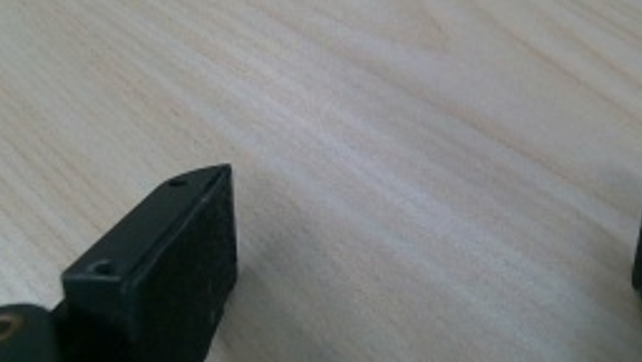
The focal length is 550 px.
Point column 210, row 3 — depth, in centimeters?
14.1 cm
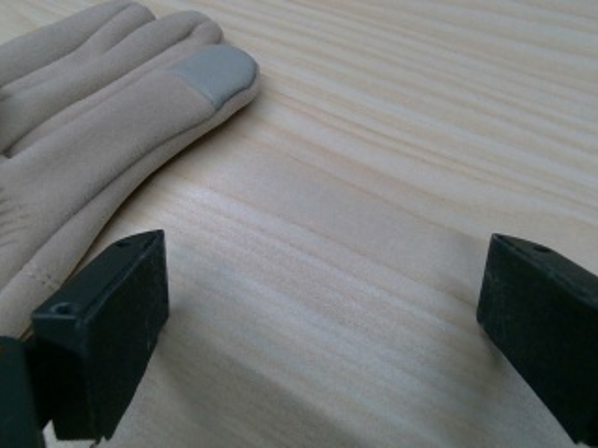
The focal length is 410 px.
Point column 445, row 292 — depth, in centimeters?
10.9 cm
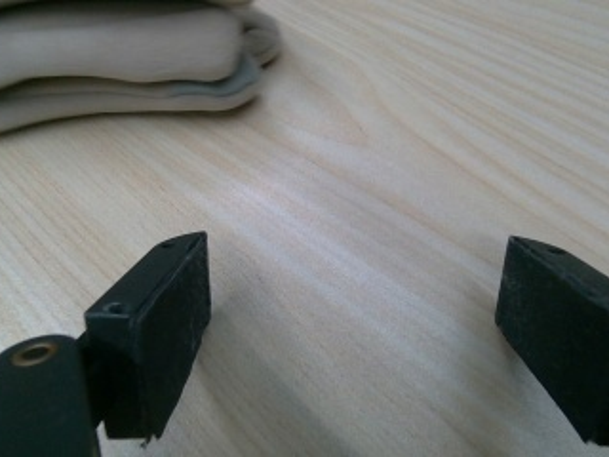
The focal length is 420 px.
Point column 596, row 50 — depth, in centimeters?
15.3 cm
